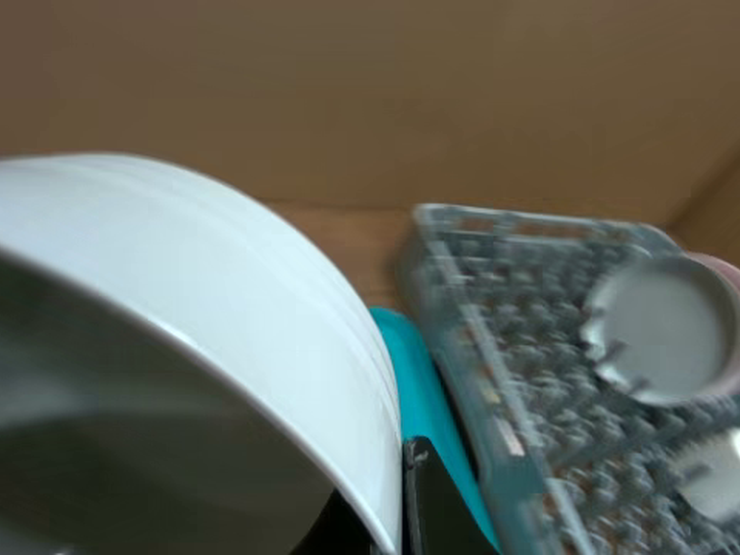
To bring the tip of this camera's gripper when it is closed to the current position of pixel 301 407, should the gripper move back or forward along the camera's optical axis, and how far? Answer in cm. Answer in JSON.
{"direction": "back", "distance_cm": 2.9}

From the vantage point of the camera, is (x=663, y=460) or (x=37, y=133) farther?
(x=663, y=460)

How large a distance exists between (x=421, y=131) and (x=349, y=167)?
0.359ft

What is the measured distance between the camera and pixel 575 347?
0.672m

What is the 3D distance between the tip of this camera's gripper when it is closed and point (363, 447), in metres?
0.025

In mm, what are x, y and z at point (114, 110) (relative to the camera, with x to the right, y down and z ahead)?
(-273, -179, 549)

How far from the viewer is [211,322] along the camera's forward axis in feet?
0.211

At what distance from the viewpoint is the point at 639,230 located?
0.818m

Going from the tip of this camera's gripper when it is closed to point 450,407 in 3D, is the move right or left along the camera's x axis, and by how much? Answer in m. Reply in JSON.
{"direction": "right", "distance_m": 0.085}

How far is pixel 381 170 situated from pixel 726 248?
764mm

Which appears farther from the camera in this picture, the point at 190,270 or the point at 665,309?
the point at 665,309

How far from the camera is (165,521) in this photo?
0.425 ft

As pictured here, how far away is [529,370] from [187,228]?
1.970 ft

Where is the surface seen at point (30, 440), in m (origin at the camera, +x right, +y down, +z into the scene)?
(-0.082, 0.040, 0.125)

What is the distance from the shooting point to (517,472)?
0.452 meters

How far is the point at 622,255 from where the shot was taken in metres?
0.837

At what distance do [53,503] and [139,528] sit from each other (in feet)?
0.069

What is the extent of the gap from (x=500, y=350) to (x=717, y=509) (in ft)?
0.933

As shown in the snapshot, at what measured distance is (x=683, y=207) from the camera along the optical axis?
99.5 centimetres

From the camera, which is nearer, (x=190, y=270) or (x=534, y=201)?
(x=190, y=270)

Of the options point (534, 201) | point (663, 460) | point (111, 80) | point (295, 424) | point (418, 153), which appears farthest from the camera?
point (534, 201)

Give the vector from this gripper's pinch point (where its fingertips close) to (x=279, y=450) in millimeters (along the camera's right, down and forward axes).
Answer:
(-26, 9, 29)

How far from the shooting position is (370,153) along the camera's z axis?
2.236 ft

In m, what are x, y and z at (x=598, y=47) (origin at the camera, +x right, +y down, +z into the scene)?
(0.305, -0.307, 0.648)

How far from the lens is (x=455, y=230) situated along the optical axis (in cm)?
67.3

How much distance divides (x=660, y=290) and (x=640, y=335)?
0.062 meters

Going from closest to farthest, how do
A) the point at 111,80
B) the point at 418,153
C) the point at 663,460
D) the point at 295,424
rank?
the point at 295,424 → the point at 111,80 → the point at 663,460 → the point at 418,153
